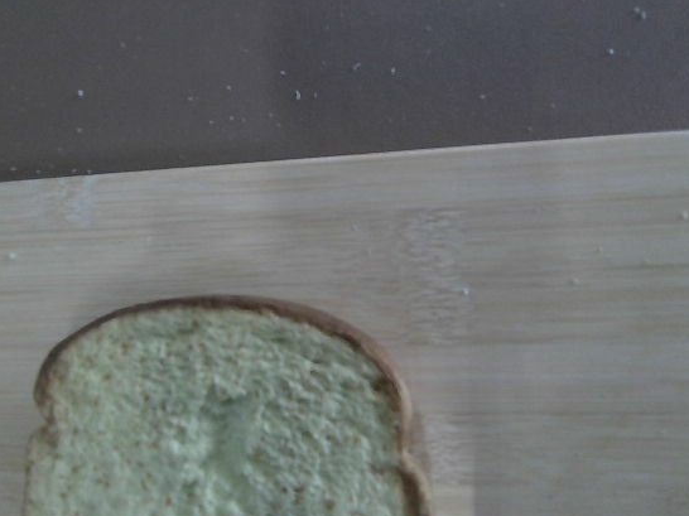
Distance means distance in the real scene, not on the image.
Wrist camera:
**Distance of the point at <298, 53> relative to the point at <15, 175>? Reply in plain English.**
The distance from the point at <15, 175> to the point at <298, 53> is 0.108 metres.

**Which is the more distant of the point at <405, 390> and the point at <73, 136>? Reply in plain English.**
Of the two, the point at <405, 390> and the point at <73, 136>, the farther is the point at <73, 136>.

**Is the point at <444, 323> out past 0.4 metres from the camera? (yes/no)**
no

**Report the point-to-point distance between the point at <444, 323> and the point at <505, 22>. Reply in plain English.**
The distance of the point at <444, 323> from the point at <505, 22> is about 0.094 metres.

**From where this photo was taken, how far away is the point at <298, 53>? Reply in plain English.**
The z-distance from the camera to the point at <298, 53> is 0.188 metres.

